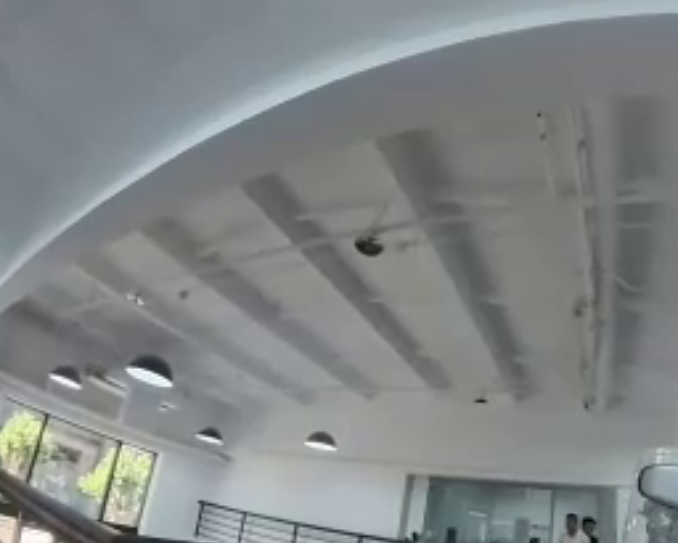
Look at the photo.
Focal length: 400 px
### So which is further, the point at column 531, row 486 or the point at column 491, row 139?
point at column 531, row 486

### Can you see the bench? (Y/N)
N.

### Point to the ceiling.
column 504, row 178

